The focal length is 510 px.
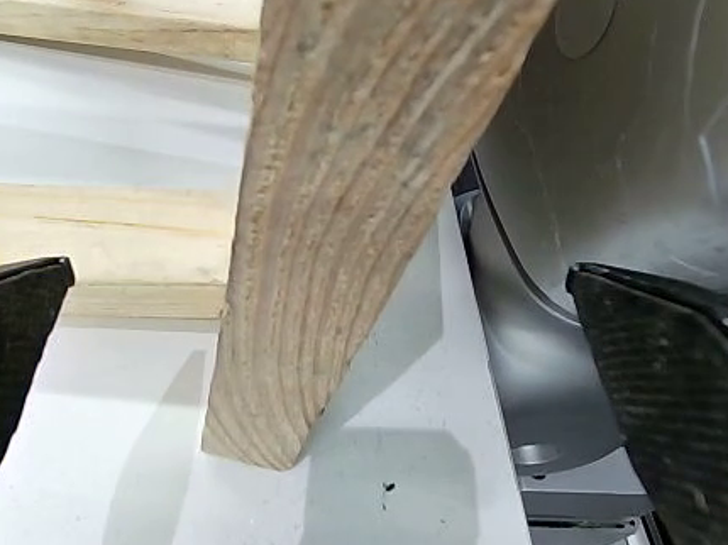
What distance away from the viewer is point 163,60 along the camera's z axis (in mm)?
254

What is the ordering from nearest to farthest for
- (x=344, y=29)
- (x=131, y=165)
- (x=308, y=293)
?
(x=344, y=29), (x=308, y=293), (x=131, y=165)

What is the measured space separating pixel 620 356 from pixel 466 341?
3.64 inches

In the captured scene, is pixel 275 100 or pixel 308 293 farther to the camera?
pixel 308 293

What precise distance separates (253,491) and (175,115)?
6.68 inches

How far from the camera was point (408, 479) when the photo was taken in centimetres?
14.4

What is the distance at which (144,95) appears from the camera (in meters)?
0.234

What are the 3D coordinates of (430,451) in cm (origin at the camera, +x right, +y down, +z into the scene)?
(1.9, 5.1, 15.0)

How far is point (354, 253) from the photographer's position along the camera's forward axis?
2.90 inches

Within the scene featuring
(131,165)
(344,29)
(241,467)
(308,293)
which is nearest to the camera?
(344,29)

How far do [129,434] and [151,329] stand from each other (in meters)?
0.032

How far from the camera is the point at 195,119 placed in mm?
229

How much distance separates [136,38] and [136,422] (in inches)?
7.33

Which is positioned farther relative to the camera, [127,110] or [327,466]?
[127,110]

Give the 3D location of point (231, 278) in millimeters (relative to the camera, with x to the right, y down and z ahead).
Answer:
(-22, 1, 84)

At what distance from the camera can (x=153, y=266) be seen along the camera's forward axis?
5.26 inches

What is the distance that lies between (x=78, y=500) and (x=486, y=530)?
0.340 feet

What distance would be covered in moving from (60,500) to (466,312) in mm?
132

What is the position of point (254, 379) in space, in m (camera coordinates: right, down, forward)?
(-0.022, 0.022, 0.103)

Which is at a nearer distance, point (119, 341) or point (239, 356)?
point (239, 356)

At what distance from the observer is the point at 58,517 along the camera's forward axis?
0.122m

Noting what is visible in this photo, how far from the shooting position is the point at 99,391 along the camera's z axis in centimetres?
14.2

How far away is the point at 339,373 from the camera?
3.88 inches
